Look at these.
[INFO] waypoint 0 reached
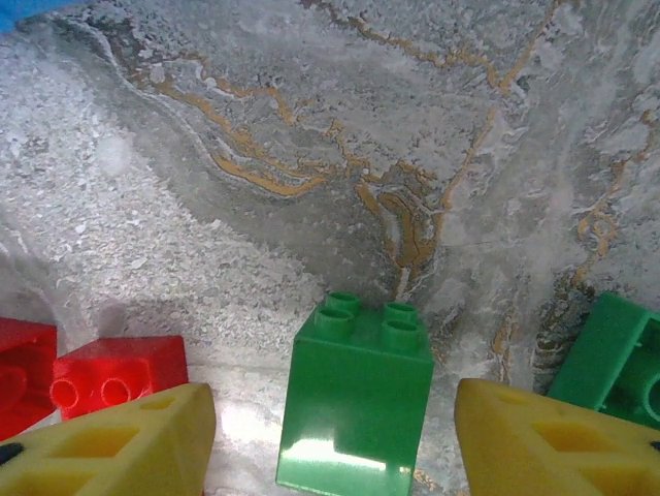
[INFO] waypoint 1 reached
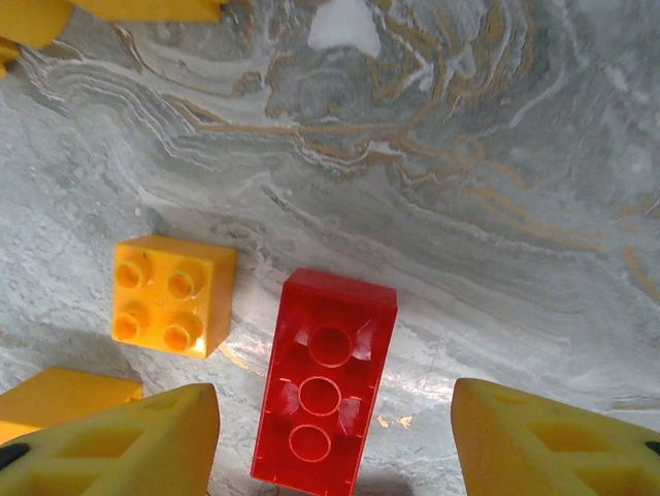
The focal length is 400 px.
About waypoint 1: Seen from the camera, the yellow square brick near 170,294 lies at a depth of 11.8 cm.
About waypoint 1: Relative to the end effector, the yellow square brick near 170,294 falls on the left.
